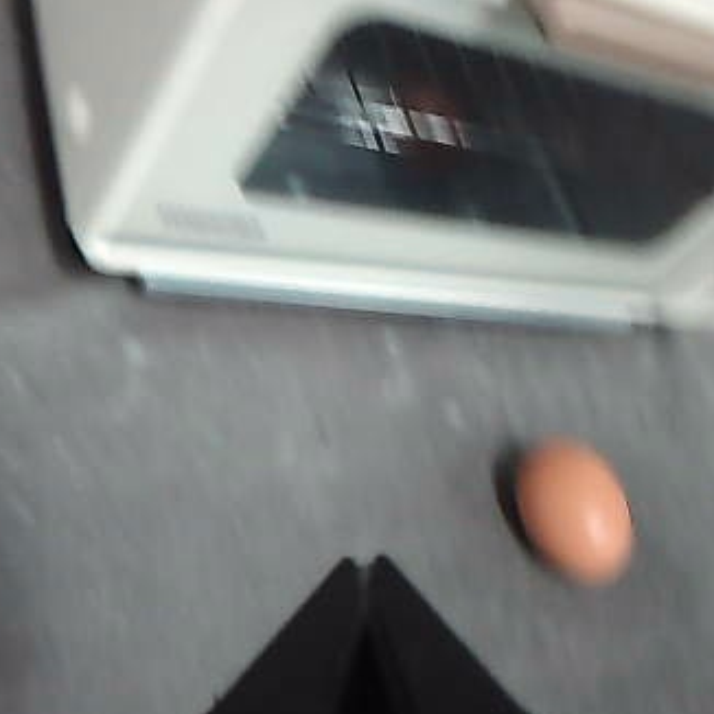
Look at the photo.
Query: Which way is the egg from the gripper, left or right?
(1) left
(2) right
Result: 2
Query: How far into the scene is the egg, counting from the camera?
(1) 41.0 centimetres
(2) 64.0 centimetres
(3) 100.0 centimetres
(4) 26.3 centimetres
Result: 1
